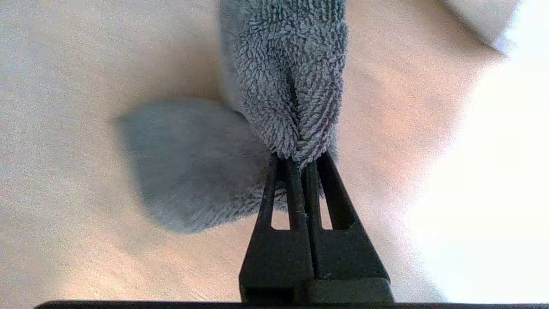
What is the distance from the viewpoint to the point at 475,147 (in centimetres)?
36.7

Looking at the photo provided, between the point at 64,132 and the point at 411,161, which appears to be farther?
the point at 411,161

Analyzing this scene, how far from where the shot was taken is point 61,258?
0.221 meters

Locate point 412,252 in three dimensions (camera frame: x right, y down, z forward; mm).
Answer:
(188, 129, 378)

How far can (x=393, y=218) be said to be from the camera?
349 mm

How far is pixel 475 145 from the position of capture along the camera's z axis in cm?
36.8

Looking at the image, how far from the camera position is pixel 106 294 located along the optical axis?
0.239 m

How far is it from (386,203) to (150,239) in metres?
0.262

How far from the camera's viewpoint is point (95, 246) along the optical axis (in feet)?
0.760

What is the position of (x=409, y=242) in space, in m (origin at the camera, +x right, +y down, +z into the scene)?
(0.180, 0.112, 0.371)

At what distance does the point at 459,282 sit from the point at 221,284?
0.365m

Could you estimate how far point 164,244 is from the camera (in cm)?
25.3

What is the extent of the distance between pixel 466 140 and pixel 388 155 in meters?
0.120

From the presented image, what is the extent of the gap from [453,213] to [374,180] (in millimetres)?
155

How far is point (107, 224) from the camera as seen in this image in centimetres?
23.6

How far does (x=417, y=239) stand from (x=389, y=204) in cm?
8.2

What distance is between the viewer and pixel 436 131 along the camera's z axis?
347mm

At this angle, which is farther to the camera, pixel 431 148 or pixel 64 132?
pixel 431 148

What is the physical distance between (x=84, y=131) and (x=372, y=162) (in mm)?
284

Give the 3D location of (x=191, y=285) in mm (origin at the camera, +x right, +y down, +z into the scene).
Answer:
(-78, 119, 262)
